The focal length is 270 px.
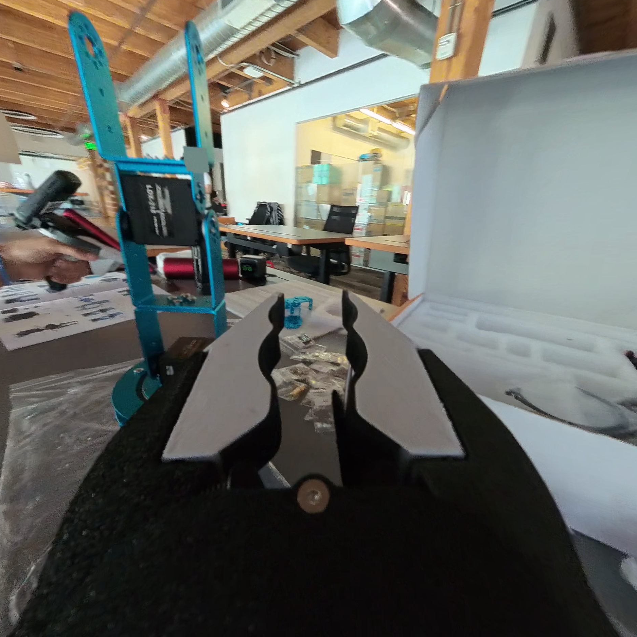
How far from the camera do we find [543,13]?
9.455ft

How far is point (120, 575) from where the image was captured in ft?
0.136

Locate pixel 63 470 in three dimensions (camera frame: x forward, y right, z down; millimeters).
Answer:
(224, -212, 126)

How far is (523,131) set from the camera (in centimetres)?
29.3

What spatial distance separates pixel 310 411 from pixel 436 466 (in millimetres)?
257

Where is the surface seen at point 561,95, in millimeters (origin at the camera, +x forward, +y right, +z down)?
(262, 230, -210)

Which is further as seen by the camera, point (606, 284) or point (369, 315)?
point (606, 284)

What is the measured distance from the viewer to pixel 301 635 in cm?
3.7

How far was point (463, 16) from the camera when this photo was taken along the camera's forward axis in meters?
1.974

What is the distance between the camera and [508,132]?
0.978 ft

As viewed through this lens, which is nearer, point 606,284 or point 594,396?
point 594,396

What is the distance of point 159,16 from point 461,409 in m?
5.729

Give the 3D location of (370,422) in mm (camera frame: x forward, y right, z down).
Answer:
(69, 13, 27)

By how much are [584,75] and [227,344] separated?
381 millimetres

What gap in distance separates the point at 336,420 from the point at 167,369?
17.0cm

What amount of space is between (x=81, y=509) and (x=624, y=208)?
463 mm

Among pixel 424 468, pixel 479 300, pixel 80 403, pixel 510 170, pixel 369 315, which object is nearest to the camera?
pixel 424 468

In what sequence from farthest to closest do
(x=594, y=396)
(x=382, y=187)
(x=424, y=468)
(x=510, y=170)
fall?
1. (x=382, y=187)
2. (x=510, y=170)
3. (x=594, y=396)
4. (x=424, y=468)

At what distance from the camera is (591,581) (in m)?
0.172

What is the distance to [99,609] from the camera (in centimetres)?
3.8

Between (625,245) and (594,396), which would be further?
(625,245)

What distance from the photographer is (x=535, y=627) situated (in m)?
0.037

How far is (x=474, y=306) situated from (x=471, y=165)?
0.210 metres
